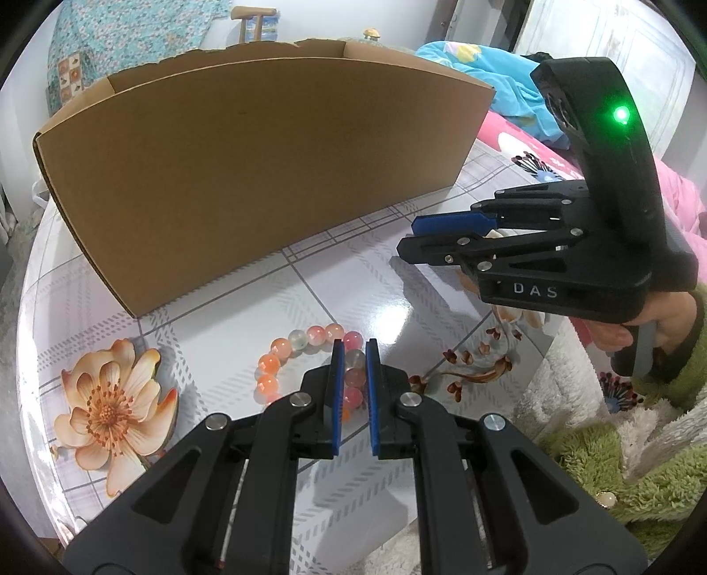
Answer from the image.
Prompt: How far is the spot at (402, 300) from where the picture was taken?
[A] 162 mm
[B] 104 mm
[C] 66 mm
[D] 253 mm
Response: [A] 162 mm

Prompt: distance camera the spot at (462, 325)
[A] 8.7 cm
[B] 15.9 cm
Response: [B] 15.9 cm

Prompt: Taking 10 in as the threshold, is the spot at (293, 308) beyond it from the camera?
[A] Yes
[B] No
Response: [B] No

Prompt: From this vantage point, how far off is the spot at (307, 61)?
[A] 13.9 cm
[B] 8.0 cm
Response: [B] 8.0 cm

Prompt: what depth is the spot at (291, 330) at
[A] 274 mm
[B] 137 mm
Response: [B] 137 mm

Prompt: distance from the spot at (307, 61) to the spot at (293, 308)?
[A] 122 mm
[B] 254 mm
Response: [A] 122 mm

